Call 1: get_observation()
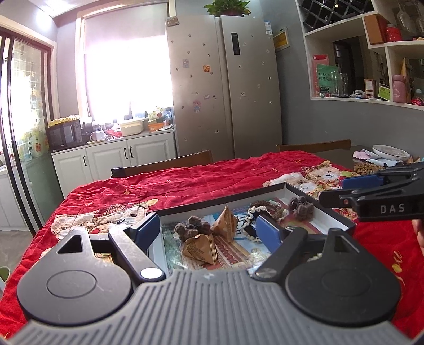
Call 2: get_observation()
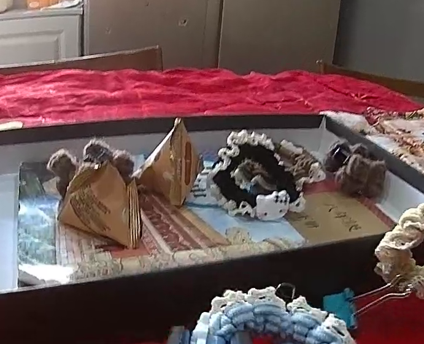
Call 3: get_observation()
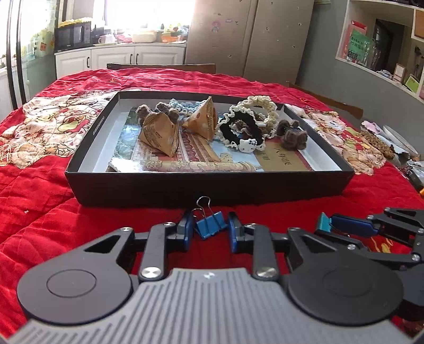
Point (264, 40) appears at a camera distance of 121 centimeters.
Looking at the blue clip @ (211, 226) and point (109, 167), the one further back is point (109, 167).
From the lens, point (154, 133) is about 22 centimeters away.
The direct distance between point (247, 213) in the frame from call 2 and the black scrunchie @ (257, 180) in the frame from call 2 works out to 3 centimeters.
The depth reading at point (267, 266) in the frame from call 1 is 6 centimeters.
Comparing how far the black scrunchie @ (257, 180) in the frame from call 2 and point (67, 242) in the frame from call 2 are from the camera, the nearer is point (67, 242) in the frame from call 2.
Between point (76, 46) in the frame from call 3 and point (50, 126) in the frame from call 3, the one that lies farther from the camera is point (76, 46) in the frame from call 3.
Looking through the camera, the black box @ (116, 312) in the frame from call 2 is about 19 centimeters away.
